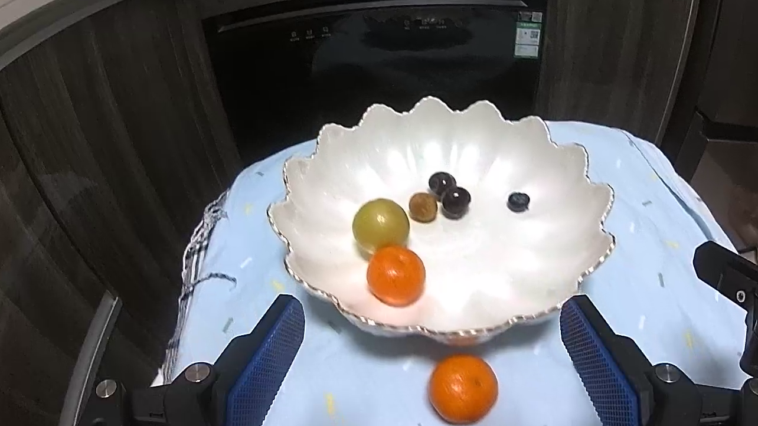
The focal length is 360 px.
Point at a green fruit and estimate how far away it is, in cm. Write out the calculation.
Location: (382, 223)
Edges: (352, 231), (407, 217)
Span in the image = sqrt((407 - 352)^2 + (231 - 217)^2) = 57 px
True span ≈ 4.6 cm
Distance from the camera = focal length * true span / span in the image = 360 * 4.6 / 57 = 29.1 cm
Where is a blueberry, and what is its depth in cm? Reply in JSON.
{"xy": [454, 200], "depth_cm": 33.3}
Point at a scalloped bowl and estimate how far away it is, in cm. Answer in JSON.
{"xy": [500, 269], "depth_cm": 29.6}
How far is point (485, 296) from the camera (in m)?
0.275
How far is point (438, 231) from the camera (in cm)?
33.0
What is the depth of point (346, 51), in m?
0.547
